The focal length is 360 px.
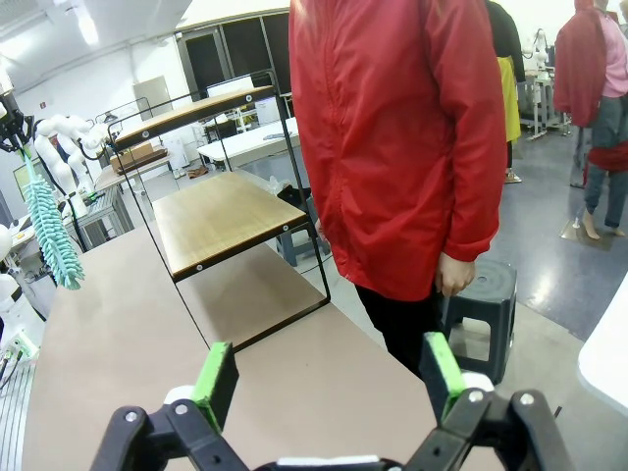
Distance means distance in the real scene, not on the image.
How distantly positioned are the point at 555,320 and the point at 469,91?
1371 millimetres

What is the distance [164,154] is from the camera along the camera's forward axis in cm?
223.3

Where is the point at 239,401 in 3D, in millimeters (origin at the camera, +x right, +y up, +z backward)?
(-98, -207, -425)

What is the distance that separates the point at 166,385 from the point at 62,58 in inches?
209.66

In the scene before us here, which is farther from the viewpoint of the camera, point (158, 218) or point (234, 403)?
point (158, 218)

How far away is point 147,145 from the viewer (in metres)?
2.362

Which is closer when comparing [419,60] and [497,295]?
[419,60]

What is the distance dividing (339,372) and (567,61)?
1926mm

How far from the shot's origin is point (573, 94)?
1.369 m

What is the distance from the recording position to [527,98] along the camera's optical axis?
136.49 inches

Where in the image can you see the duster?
(44, 231)

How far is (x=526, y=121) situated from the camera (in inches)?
139.81

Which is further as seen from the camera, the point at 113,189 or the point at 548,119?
the point at 548,119

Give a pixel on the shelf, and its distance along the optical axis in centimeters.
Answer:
[221,210], 58.8 centimeters

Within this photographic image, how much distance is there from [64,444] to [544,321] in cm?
170.2

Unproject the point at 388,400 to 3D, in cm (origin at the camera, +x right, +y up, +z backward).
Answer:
(8.7, -18.4, -38.2)

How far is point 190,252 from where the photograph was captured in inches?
18.47

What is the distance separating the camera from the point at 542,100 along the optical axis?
10.808ft

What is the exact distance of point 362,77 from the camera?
50.3 centimetres
